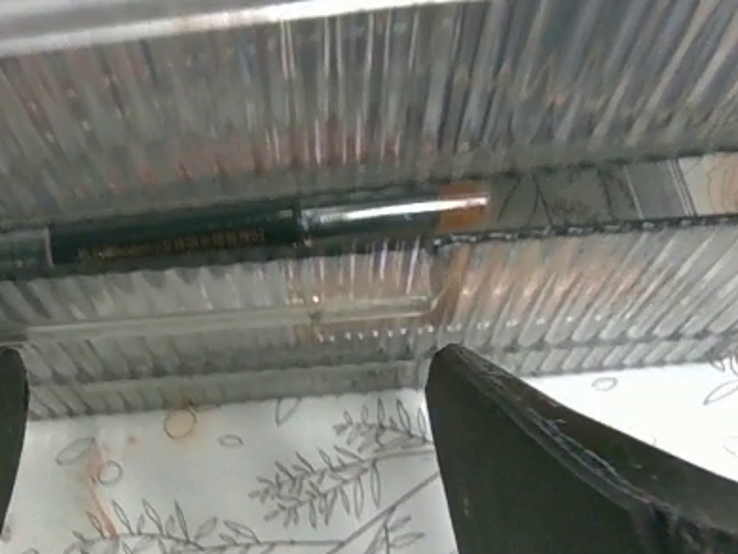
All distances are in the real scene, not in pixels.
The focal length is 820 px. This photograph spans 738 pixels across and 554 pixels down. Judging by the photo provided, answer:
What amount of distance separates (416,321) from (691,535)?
8.7 centimetres

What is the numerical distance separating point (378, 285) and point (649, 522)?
2.47 inches

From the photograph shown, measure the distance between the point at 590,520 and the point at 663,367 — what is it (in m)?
0.143

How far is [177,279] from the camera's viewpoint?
119mm

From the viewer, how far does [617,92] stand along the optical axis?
10.3 cm

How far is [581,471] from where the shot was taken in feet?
0.305

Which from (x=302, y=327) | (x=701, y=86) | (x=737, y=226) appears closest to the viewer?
(x=701, y=86)

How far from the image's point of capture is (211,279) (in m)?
0.121

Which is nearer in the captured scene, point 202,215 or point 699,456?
point 202,215

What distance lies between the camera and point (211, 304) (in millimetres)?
132

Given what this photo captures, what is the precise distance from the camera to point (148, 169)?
3.92 inches

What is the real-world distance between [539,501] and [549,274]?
4.5cm

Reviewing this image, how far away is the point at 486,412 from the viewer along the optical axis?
0.121 meters

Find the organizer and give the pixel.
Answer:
(175, 86)

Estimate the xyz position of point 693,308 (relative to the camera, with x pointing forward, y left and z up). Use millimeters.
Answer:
(165, -59, -6)

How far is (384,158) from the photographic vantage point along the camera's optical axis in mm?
106

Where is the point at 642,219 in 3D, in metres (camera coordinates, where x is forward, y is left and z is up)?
(0.123, -0.037, 0.008)

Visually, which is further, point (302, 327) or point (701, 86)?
point (302, 327)
